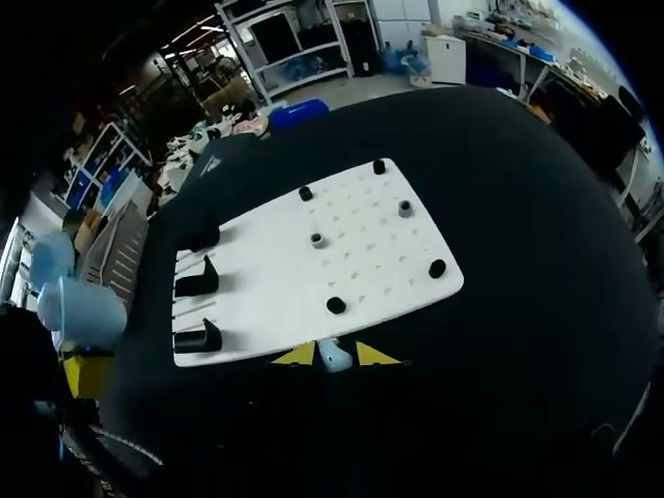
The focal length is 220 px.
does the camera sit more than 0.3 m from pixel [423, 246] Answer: no
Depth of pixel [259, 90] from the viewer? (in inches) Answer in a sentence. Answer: The depth of pixel [259, 90] is 85.7 in.
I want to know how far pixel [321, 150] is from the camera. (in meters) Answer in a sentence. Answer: The distance between the lens and pixel [321, 150] is 0.263 m.
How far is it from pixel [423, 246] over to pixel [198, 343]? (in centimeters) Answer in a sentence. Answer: The 3D distance between pixel [423, 246] and pixel [198, 343] comes to 20.9 cm.
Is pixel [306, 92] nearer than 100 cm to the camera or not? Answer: no
